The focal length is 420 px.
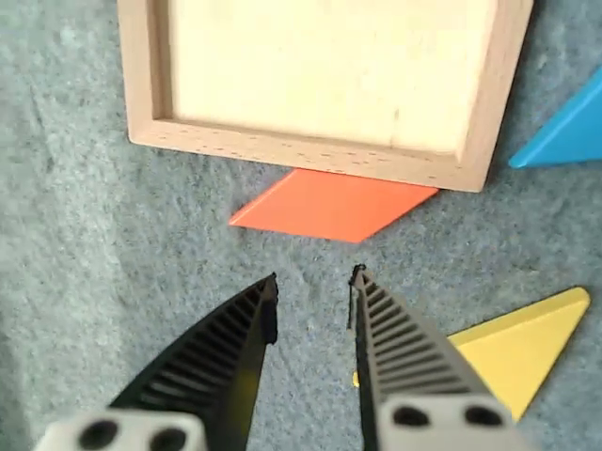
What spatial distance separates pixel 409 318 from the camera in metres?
0.104

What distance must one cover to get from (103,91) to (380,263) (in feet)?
0.389

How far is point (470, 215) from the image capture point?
5.88 inches

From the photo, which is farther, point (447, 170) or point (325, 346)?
point (325, 346)

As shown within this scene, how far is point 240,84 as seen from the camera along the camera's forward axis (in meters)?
0.140

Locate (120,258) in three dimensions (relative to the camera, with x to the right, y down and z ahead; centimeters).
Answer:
(-7.6, 1.4, 18.0)

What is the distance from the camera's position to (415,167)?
13.6cm

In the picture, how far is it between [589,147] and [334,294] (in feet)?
0.325

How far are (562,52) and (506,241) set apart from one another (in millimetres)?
62

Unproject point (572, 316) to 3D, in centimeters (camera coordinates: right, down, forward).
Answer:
(9.6, 3.2, 15.1)

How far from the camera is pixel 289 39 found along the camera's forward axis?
133 millimetres

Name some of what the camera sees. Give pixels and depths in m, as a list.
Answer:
- tray (311, 155): 0.140 m
- orange parallelogram (335, 205): 0.146 m

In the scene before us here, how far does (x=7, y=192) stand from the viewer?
175 millimetres

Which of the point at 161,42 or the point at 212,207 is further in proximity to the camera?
the point at 212,207

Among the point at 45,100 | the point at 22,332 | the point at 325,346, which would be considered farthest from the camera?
the point at 22,332

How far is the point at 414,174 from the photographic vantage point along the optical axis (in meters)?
0.137

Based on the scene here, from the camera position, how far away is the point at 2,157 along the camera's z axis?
169 millimetres

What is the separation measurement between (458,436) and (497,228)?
9.7 cm
